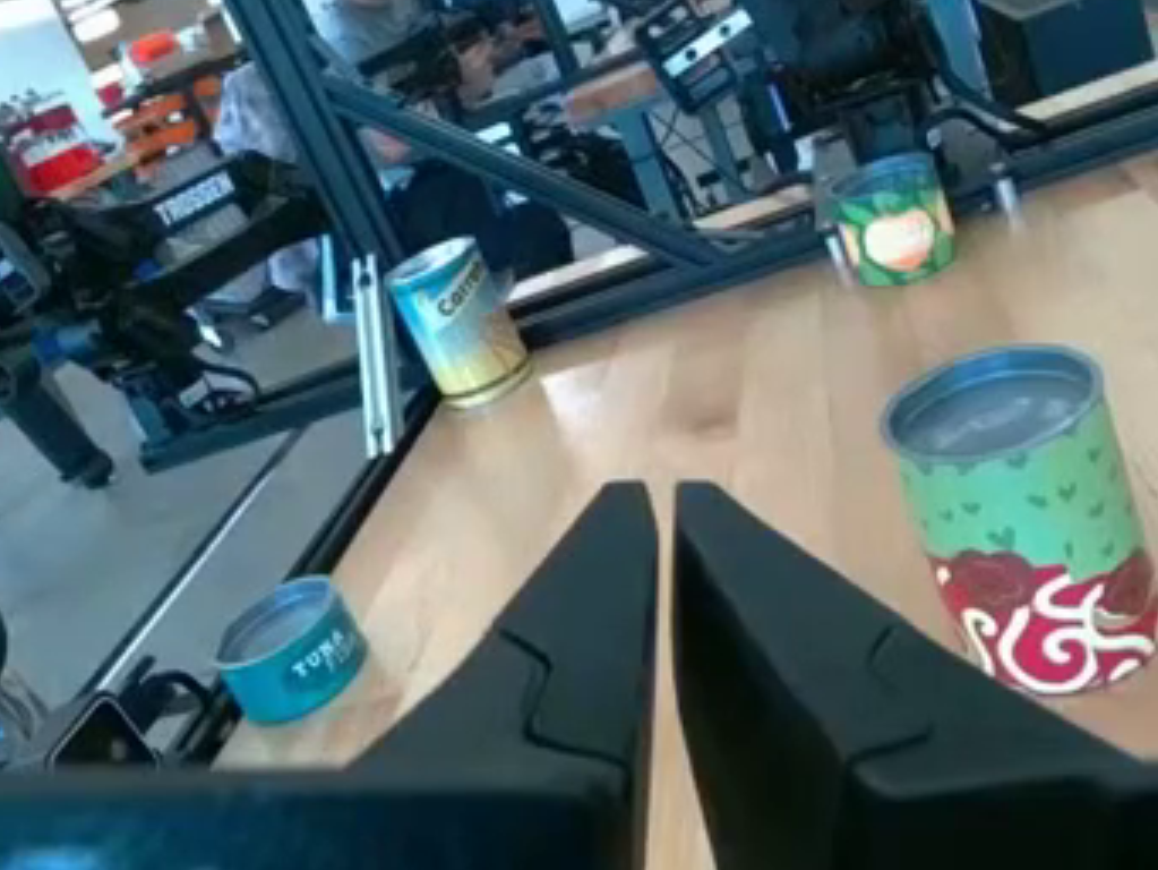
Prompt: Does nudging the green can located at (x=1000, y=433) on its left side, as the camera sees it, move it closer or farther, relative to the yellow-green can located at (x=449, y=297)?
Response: farther

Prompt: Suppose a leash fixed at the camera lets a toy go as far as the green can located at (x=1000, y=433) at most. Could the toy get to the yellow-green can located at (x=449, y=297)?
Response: no

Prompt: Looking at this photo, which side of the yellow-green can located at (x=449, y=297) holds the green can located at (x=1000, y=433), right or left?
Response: right

